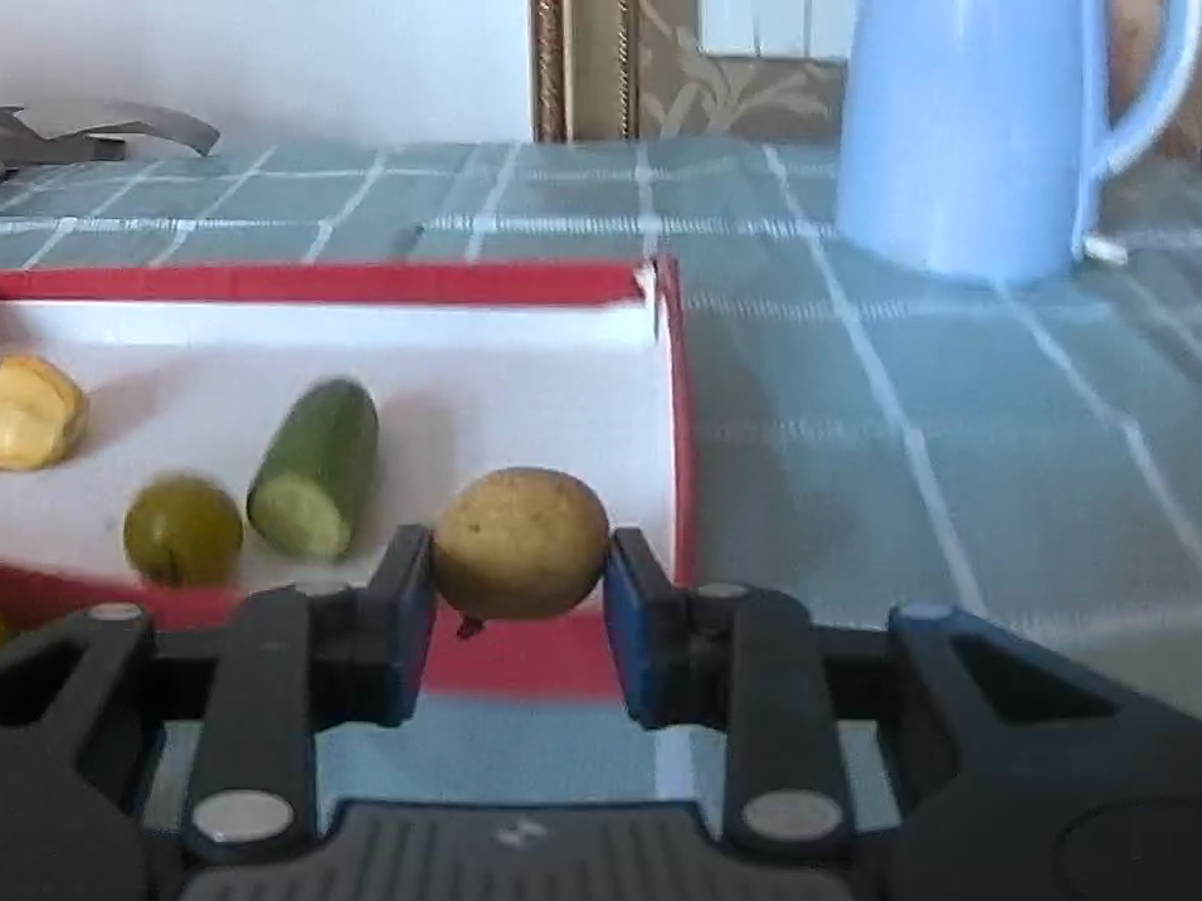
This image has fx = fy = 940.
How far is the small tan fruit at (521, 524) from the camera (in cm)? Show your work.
Real size ≈ 2.2 cm
Edges: (521, 468), (521, 618)
Apparent size = 618 − 468 = 150 px
Depth = focal length × real size ÷ apparent size = 940 × 2.2 ÷ 150 = 13.8 cm
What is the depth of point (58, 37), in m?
0.83
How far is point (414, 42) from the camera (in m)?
0.81
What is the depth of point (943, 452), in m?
0.30
